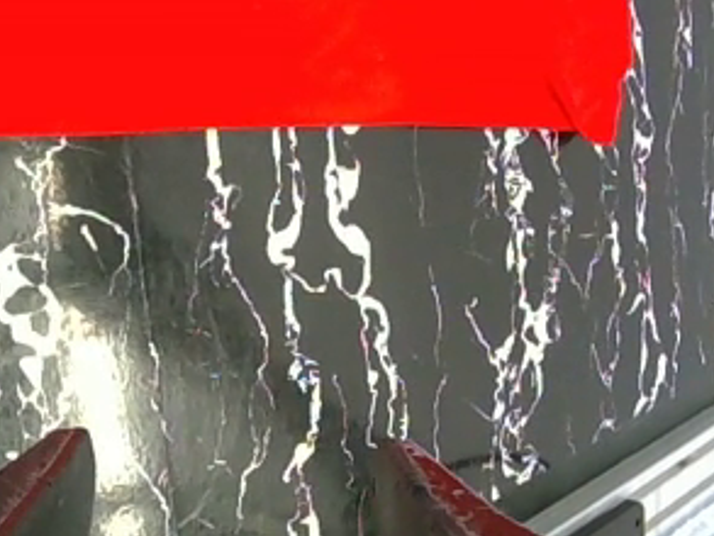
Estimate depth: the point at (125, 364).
The point at (125, 364) sits about 14.6 in away.
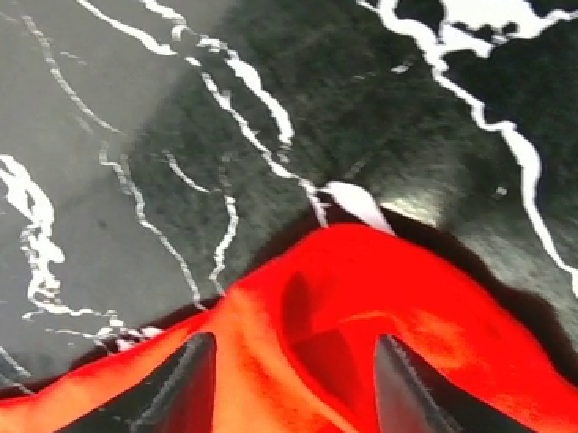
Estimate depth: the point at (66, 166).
The point at (66, 166) sits about 8.2 in away.
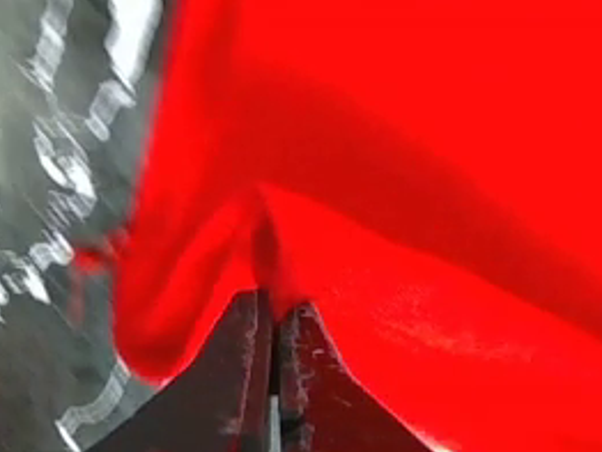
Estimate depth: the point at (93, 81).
The point at (93, 81) sits about 7.2 in away.
